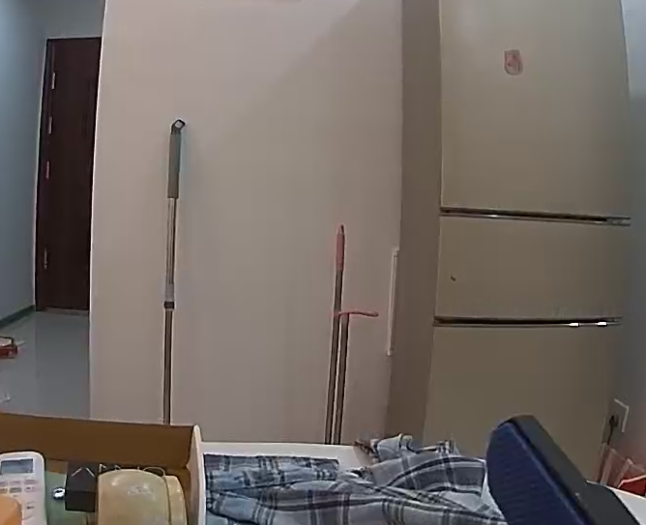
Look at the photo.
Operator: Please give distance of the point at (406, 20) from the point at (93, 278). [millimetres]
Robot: 1237mm or so.
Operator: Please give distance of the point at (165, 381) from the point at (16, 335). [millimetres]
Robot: 2310mm or so.
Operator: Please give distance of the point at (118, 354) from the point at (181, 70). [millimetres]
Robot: 900mm or so.
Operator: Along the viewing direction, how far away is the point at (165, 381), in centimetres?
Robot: 171.6cm or so.
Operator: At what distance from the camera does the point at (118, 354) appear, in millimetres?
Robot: That's 1749mm.
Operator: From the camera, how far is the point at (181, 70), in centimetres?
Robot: 170.5cm.
